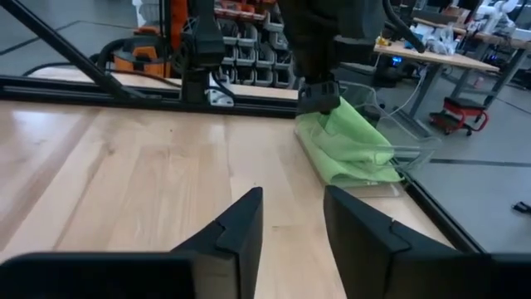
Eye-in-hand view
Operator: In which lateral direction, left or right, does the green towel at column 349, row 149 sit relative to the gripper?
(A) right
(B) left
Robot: (A)
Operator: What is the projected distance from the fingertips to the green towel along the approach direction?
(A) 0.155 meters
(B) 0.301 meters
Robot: (B)
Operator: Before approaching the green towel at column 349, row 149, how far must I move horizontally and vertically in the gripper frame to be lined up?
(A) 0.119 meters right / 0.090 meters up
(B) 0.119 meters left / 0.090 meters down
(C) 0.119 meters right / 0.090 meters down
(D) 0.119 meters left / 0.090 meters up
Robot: (C)
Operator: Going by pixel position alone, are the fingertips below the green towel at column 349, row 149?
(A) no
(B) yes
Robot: (B)
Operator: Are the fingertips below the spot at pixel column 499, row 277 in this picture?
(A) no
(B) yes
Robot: (A)
